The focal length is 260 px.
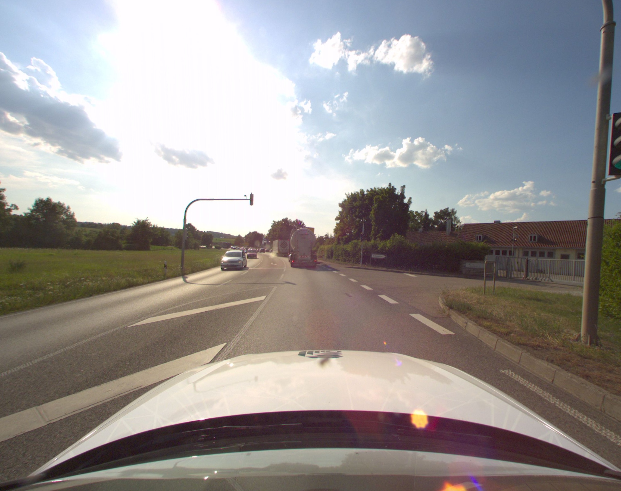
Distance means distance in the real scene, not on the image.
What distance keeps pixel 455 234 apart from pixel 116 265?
60.8 meters

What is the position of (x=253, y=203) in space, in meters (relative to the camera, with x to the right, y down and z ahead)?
(-4.38, -3.23, 20.87)

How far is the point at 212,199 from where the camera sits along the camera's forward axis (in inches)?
800

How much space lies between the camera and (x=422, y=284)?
13705 mm

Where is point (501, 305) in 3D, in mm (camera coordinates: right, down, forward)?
(4888, 1502, 6576)

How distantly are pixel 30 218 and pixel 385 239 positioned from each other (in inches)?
2472

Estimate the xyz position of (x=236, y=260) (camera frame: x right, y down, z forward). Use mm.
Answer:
(-6329, 1302, 22963)

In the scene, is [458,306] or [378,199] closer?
[458,306]

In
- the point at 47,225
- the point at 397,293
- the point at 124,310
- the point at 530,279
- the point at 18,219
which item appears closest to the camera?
the point at 124,310

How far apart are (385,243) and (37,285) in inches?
983

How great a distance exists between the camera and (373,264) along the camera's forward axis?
27273 mm

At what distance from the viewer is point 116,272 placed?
14.3 m

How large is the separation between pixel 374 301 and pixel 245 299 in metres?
4.12

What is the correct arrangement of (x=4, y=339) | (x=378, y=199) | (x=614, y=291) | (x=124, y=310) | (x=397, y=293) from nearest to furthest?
(x=4, y=339)
(x=614, y=291)
(x=124, y=310)
(x=397, y=293)
(x=378, y=199)

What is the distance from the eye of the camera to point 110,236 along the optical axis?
6430 cm

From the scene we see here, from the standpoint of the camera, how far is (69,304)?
8334 millimetres

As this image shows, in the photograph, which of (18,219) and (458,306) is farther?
(18,219)

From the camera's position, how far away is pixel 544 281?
22.5 m

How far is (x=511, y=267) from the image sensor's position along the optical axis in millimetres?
23425

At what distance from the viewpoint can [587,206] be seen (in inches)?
153

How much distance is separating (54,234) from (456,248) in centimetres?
6727

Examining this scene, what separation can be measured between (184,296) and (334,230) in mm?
34633
